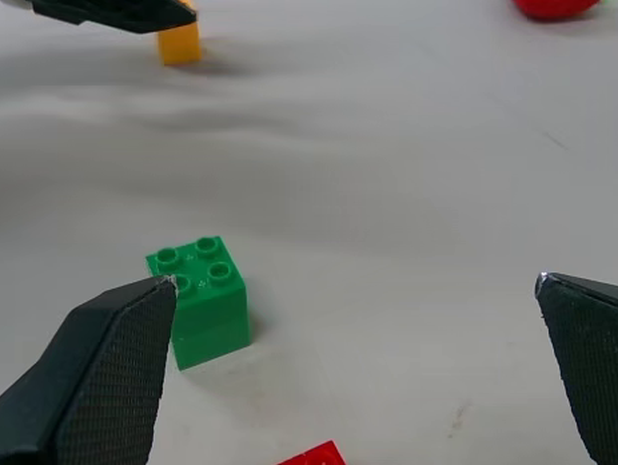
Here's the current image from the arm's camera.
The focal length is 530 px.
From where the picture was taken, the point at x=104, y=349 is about 0.07 m away.
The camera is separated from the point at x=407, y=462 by 0.17 m.
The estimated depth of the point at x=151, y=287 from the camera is 0.09 m.
